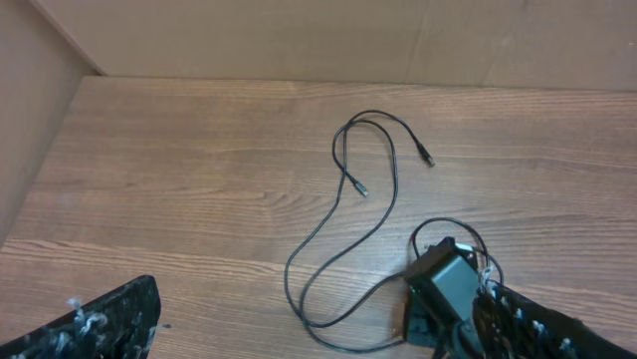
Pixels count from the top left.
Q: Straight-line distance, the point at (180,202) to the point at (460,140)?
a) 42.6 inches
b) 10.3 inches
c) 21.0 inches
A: c
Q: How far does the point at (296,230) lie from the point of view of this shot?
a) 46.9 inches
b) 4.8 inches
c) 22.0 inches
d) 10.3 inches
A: c
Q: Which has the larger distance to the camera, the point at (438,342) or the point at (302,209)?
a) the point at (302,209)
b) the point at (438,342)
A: a
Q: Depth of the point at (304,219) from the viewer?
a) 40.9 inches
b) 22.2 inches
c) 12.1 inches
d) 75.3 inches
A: b
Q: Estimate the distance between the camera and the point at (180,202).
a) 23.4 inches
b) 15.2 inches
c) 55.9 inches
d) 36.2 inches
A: a
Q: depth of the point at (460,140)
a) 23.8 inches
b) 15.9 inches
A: a
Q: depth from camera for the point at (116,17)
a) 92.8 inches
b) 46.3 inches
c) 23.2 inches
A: c
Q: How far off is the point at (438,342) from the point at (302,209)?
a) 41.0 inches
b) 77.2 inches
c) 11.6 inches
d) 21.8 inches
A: c
